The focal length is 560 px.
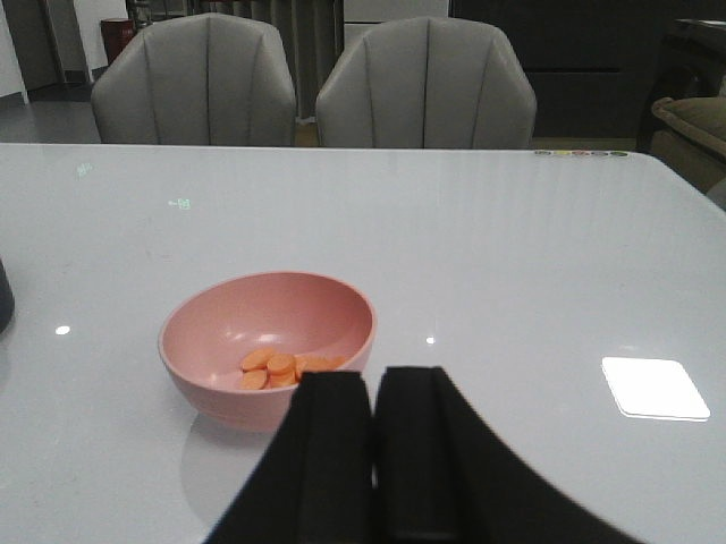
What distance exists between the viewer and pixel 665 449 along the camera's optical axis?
0.334 meters

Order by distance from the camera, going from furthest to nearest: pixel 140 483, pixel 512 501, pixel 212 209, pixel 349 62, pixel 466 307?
pixel 349 62
pixel 212 209
pixel 466 307
pixel 140 483
pixel 512 501

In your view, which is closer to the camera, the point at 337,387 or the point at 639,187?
the point at 337,387

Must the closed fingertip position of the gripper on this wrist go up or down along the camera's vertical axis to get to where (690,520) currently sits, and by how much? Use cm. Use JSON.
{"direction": "down", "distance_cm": 10.3}

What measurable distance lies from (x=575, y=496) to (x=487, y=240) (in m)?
0.326

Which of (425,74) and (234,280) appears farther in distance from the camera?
(425,74)

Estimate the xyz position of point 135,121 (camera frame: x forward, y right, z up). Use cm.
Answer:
(133.3, -53.2, 32.5)

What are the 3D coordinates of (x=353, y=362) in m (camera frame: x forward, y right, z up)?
(0.320, -0.004, -0.059)

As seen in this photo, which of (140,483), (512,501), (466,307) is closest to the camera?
(512,501)

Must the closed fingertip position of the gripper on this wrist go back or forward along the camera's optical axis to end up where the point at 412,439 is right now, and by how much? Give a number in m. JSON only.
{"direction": "back", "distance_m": 0.028}

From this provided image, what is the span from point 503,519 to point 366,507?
0.018m

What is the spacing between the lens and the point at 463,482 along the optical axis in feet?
0.254

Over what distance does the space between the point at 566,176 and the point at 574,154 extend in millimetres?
114

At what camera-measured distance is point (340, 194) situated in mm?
727

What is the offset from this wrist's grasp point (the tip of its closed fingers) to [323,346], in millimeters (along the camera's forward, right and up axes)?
(295, -30, -32)

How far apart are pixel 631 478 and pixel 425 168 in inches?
22.43

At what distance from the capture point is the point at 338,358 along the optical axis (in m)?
0.392

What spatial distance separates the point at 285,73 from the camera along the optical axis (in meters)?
1.277

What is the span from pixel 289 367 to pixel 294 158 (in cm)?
54.9

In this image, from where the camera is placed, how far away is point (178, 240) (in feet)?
1.971

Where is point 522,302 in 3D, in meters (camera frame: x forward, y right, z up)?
(0.482, 0.140, -0.037)

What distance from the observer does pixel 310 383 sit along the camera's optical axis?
0.106 m

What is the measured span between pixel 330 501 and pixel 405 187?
0.686 m

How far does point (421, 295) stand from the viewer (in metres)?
0.493

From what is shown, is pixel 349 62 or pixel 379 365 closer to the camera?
pixel 379 365

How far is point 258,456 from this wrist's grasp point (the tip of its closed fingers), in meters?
0.239

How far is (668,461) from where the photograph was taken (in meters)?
0.325
